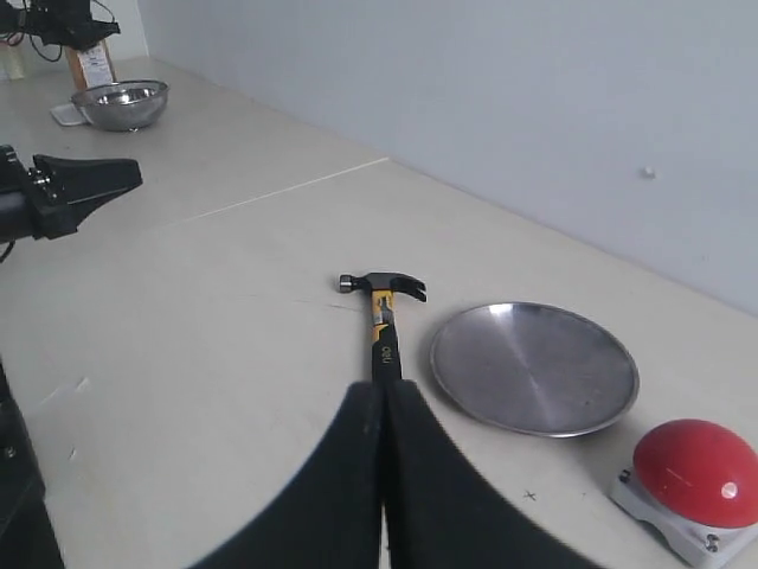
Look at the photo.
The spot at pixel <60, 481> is 0 millimeters above the table.
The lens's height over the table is 414 millimeters.
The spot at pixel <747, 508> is 53 millimeters above the table.
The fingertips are 323 millimeters off the table.
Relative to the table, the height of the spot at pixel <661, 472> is 53 millimeters.
